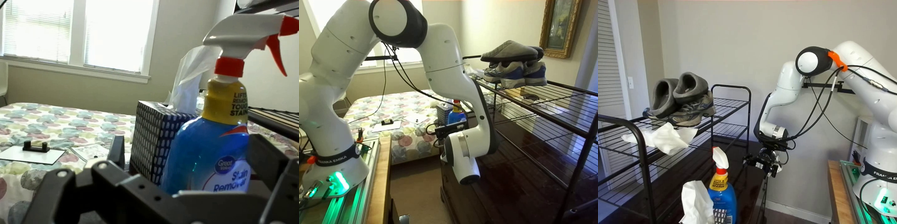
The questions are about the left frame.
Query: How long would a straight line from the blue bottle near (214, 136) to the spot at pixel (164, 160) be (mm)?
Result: roughly 131mm
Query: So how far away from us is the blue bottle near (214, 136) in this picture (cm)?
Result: 25.8cm from the camera.
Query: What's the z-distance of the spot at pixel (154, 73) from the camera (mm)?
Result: 3117mm from the camera.
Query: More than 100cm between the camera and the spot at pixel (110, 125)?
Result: Yep
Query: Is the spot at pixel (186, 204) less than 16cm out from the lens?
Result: Yep
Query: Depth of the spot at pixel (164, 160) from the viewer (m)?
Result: Close to 0.369m.
